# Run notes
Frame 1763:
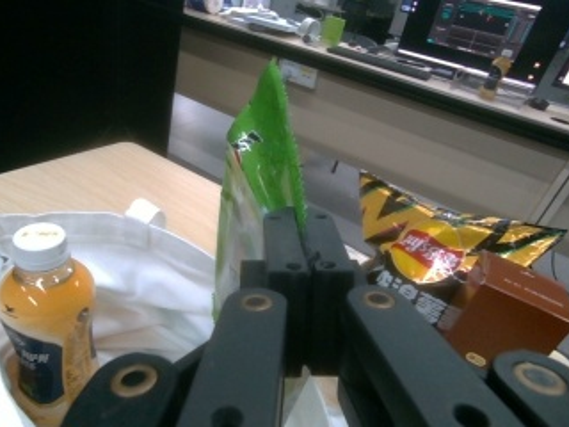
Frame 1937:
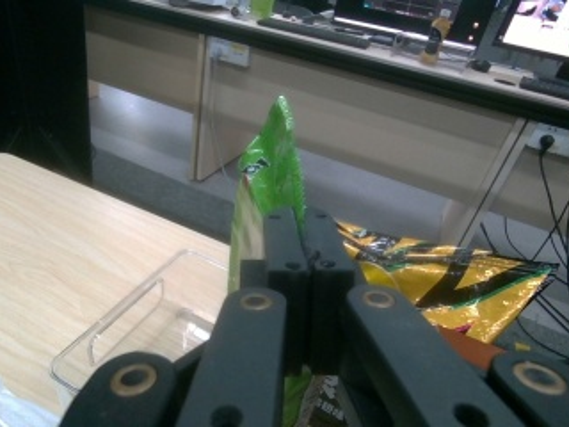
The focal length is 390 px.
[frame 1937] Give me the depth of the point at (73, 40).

~114.8 centimetres

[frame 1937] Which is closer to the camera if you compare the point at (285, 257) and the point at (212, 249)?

The point at (285, 257)

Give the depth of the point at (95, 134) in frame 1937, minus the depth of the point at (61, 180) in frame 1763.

149.0 centimetres

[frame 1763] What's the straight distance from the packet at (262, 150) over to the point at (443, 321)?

~23.2 centimetres

